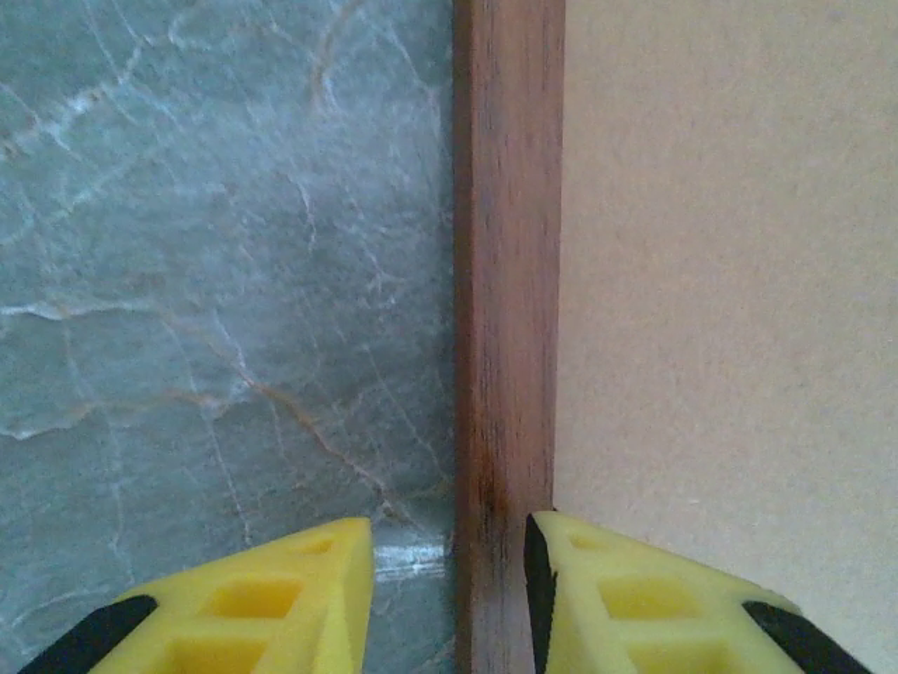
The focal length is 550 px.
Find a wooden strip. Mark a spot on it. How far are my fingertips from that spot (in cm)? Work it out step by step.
Where the fingertips would meet: at (449, 542), depth ≈ 9.4 cm
Wooden strip: at (510, 41), depth ≈ 8.9 cm
Ahead = object depth − fingertip depth = 8.9 − 9.4 = -0.5 cm
Right of the fingertips ≈ 1.0 cm
Down from the fingertips ≈ -8.3 cm
Total distance = √(ahead² + right² + down²) = √((-0.5)² + 1.0² + (-8.3)²) = 8.4 cm
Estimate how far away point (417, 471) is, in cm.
10.8
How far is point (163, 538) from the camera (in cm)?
10.2
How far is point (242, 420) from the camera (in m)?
0.10
